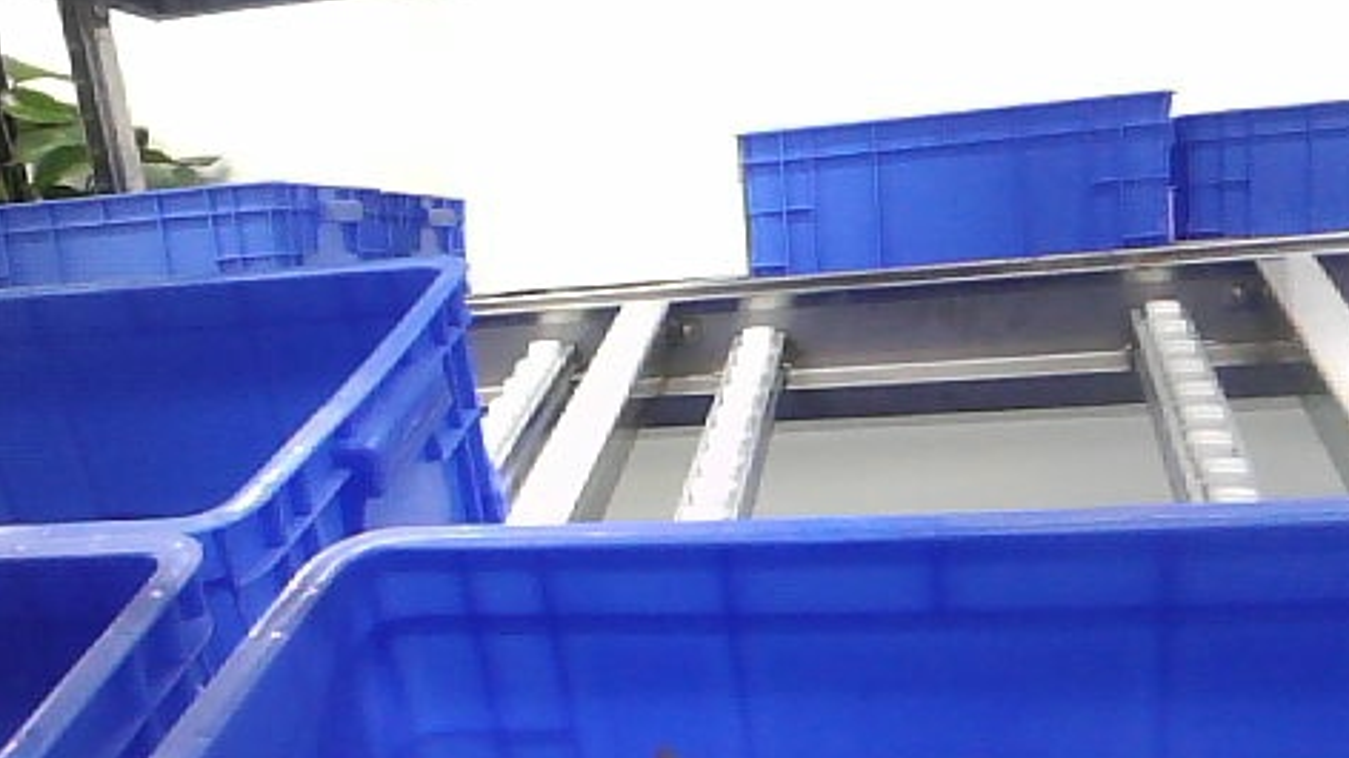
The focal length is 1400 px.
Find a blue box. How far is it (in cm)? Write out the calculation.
Location: (1047, 175)
Edges: (748, 207), (1169, 167)
Size in pixels = sqrt((1169 - 748)**2 + (207 - 167)**2) = 423 px
Actual size ~ 41.7 cm
Distance = focal length * actual size / size in pixels = 1400 * 41.7 / 423 = 138.0 cm
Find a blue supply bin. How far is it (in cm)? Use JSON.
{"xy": [1238, 745], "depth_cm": 46.7}
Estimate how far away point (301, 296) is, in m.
0.817
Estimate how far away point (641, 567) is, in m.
0.476
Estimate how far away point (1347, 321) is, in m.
0.926
